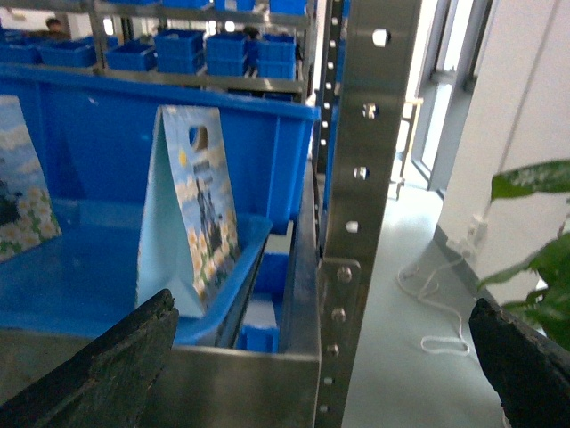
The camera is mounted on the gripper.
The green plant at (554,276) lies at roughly 0.833 m from the camera.
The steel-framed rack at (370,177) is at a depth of 0.289 m.
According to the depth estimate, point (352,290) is 0.337 m from the camera.
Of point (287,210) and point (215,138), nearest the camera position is point (215,138).
